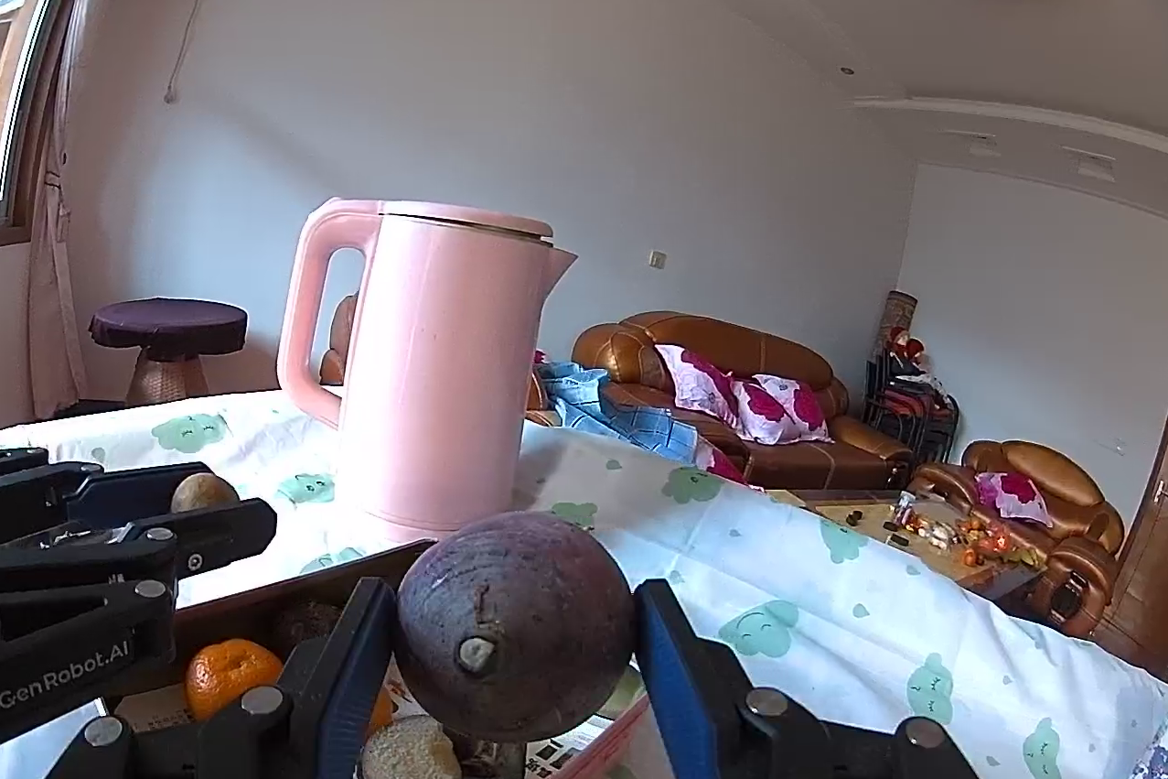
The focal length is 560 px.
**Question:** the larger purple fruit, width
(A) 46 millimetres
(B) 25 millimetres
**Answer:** (A) 46 millimetres

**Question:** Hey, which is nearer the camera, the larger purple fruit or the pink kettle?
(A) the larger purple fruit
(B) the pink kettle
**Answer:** (A) the larger purple fruit

